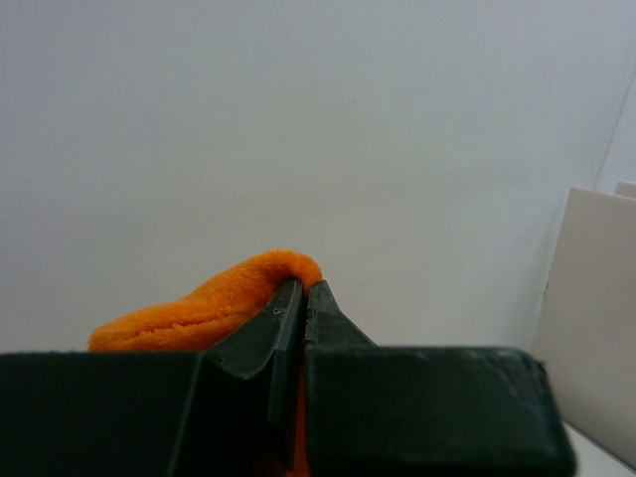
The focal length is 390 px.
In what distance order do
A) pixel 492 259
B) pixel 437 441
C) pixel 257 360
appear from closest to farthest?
pixel 437 441 < pixel 257 360 < pixel 492 259

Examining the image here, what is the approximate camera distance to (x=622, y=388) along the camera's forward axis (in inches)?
33.38

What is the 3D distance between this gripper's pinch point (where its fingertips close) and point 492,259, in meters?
0.709

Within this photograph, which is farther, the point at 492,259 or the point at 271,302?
the point at 492,259

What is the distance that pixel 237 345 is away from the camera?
8.3 cm

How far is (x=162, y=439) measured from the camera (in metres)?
0.030

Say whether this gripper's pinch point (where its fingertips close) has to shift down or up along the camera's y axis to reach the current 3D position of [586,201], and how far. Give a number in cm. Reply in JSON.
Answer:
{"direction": "up", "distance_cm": 10.0}

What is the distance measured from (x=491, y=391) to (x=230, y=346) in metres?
0.061

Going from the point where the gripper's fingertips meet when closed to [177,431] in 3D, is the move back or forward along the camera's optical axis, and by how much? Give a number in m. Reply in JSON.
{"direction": "back", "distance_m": 0.117}

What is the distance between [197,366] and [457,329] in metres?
0.819

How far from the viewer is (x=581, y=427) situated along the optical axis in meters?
0.939

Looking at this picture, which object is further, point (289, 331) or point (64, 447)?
point (289, 331)

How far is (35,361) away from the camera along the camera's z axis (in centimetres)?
3.4

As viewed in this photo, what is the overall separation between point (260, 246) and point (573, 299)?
81.0 cm

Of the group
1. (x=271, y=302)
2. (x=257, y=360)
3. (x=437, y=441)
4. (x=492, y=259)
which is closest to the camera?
(x=437, y=441)

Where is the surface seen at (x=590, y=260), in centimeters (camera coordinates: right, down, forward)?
(60.6, 4.7, 85.0)

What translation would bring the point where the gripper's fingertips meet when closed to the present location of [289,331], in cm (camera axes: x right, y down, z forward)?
(-0.1, 0.5, -5.7)

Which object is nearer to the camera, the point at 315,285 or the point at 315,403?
the point at 315,403

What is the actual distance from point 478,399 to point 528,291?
3.258 ft

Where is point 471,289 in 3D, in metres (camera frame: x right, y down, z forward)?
(0.303, 0.099, 0.764)

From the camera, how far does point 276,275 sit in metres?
0.147

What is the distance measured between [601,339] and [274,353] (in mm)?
1042

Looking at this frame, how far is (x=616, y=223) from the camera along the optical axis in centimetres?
79.5

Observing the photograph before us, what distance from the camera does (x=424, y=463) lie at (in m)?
0.029

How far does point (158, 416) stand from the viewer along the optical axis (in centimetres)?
3.1

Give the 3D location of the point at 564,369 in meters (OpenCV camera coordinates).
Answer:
(0.614, 0.323, 0.949)
